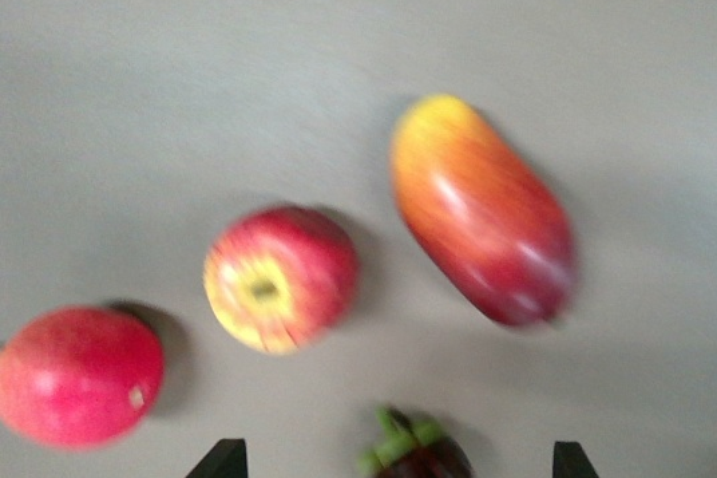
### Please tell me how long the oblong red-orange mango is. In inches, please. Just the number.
4.6

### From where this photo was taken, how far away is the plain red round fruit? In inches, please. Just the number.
10.1

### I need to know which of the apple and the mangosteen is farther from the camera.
mangosteen

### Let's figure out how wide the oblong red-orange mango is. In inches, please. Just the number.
2.4

